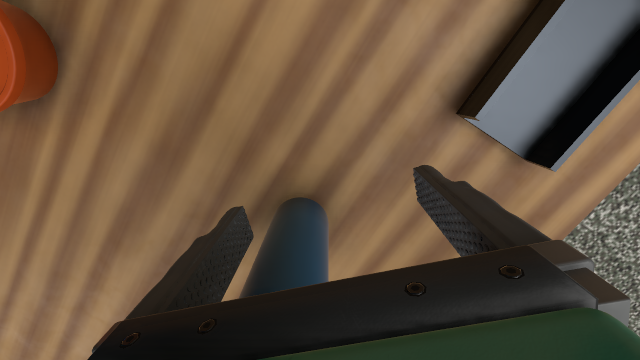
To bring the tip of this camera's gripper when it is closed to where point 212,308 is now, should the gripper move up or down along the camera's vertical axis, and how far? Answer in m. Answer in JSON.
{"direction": "down", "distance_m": 0.019}

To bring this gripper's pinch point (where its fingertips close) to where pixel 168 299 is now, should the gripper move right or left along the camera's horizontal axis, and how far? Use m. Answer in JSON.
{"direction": "left", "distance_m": 0.062}

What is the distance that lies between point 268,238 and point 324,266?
0.05 metres

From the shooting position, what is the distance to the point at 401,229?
31.1 cm

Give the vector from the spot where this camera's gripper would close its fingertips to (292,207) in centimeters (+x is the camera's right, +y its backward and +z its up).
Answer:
(-3.3, -8.9, -1.1)

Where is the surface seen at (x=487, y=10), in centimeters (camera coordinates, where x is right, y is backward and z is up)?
(14.4, -24.5, 14.6)

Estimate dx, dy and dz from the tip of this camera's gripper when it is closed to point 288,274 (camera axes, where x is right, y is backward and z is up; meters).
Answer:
(-0.026, 0.010, -0.043)

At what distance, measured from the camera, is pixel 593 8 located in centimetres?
23.7

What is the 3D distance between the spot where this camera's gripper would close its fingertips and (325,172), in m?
0.11

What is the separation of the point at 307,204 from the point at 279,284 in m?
0.12

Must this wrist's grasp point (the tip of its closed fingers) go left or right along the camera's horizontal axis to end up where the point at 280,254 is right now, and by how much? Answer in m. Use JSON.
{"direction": "left", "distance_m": 0.034}

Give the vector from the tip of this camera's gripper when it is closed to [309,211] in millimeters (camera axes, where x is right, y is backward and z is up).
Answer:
(-16, -85, -14)

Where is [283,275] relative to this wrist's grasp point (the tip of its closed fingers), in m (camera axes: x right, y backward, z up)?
(-0.029, 0.011, -0.043)

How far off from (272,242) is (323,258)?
41mm

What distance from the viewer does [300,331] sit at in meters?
0.06

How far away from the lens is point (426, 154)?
11.21 inches

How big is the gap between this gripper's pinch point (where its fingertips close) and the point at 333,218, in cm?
12.7

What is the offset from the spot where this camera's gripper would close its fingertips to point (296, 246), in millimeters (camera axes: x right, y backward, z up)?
(-23, -22, -33)

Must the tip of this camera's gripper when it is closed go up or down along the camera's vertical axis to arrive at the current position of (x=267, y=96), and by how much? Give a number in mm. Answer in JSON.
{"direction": "up", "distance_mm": 95}

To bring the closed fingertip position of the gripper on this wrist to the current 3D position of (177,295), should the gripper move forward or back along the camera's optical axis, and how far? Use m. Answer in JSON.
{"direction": "back", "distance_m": 0.079}
